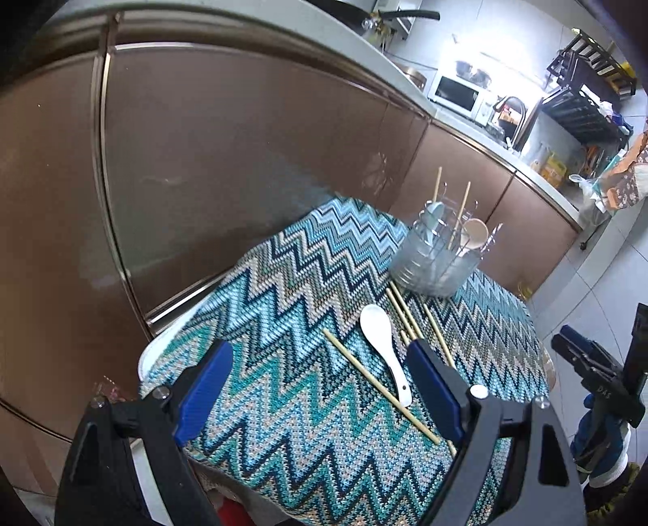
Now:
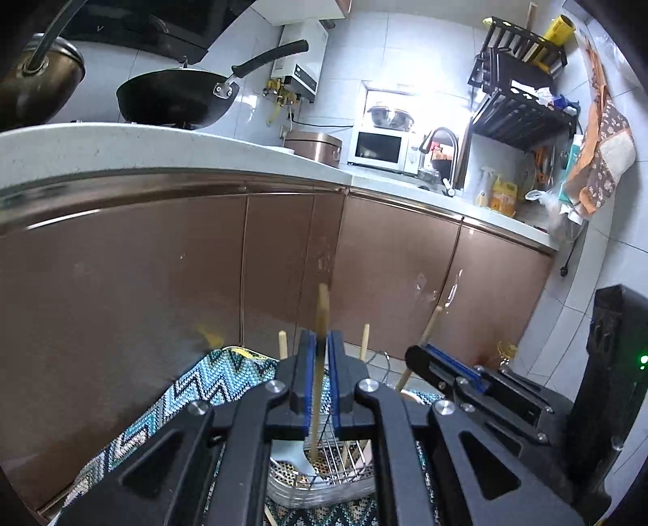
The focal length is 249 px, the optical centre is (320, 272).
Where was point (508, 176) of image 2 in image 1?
[562, 157]
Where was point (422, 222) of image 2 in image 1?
[482, 163]
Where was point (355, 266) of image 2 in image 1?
[423, 181]
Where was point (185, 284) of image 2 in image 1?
[349, 142]
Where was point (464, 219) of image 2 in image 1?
[516, 173]
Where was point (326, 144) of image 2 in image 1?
[414, 78]
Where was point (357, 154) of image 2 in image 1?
[437, 93]
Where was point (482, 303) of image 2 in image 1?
[514, 244]
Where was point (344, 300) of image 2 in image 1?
[406, 206]
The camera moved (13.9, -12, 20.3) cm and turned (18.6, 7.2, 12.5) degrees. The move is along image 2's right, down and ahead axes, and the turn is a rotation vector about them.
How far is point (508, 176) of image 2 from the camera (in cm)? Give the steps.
In image 1: (562, 157)
Lens distortion: too large to triangulate
Depth ≈ 105.6 cm
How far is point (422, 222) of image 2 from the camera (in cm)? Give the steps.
In image 1: (482, 163)
Lens distortion: too large to triangulate
Depth ≈ 83.9 cm
